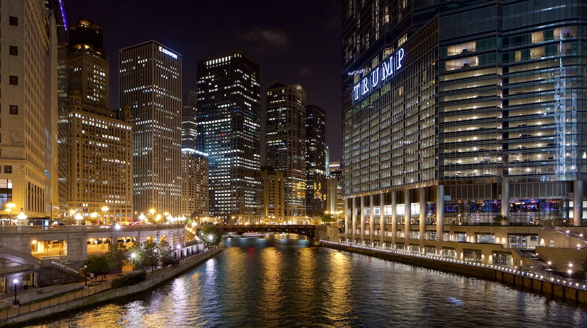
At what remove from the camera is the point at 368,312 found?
65062 mm

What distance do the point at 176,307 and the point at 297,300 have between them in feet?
63.5

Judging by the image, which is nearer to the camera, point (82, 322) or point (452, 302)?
point (82, 322)

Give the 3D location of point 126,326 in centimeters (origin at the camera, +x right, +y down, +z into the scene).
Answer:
(-2050, 1987, 5519)

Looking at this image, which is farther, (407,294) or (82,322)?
(407,294)

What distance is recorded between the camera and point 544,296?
73125mm

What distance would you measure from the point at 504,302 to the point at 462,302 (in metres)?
6.44

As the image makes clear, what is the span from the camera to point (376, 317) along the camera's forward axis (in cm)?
6228

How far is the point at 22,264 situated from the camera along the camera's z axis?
64625 mm

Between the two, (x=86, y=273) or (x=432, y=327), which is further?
(x=86, y=273)

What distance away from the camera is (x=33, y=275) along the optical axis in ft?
216

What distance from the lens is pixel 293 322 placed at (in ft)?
197

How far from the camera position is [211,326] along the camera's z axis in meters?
57.3

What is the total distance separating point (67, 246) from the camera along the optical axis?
252ft

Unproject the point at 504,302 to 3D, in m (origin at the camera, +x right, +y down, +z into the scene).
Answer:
(32.42, 21.31, 69.06)

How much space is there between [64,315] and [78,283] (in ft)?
40.9

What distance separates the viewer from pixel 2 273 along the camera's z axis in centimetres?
6072

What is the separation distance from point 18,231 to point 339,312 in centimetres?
4975

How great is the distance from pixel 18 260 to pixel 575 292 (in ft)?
272

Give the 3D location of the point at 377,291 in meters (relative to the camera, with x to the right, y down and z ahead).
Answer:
(14.82, 22.50, 79.38)

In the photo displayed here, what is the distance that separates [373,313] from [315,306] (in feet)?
30.7
